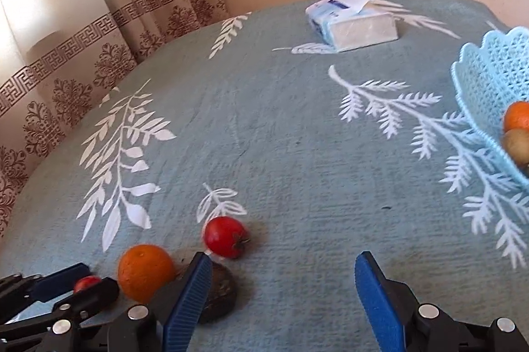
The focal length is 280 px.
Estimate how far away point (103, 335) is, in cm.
6.6
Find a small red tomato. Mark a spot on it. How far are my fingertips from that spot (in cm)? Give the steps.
Where the fingertips would meet: at (282, 264), depth ≈ 12.9 cm
Small red tomato: at (224, 234), depth ≈ 15.9 cm
Ahead = object depth − fingertip depth = 15.9 − 12.9 = 3.0 cm
Right of the fingertips ≈ -3.4 cm
Down from the fingertips ≈ -0.9 cm
Distance = √(ahead² + right² + down²) = √(3.0² + (-3.4)² + (-0.9)²) = 4.6 cm
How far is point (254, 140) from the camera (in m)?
0.246
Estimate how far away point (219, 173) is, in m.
0.229
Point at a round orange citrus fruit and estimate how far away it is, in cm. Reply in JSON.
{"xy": [146, 267], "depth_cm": 14.7}
